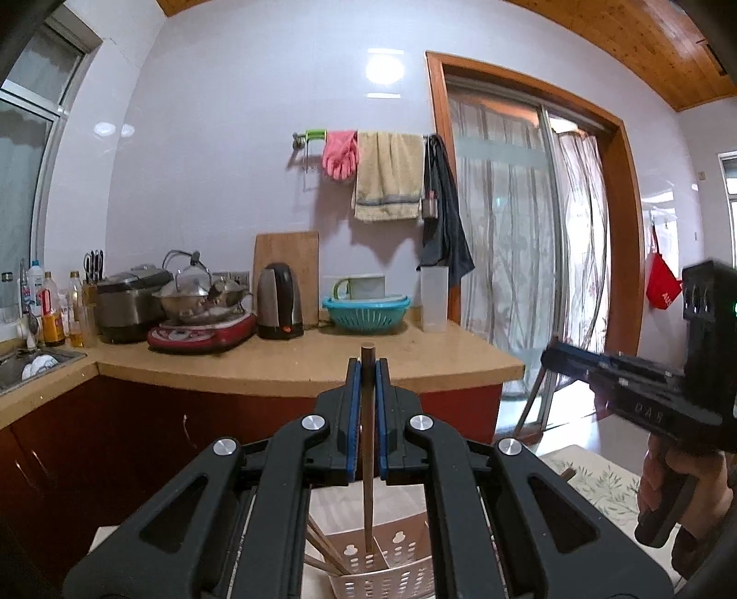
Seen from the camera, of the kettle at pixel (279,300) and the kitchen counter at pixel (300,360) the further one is the kettle.
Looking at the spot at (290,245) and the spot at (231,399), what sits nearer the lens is the spot at (231,399).
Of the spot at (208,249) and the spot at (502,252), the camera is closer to the spot at (208,249).
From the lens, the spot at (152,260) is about 100.5 centimetres away.
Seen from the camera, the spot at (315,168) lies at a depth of 102.9 centimetres.
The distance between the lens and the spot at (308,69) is 96.8 centimetres.
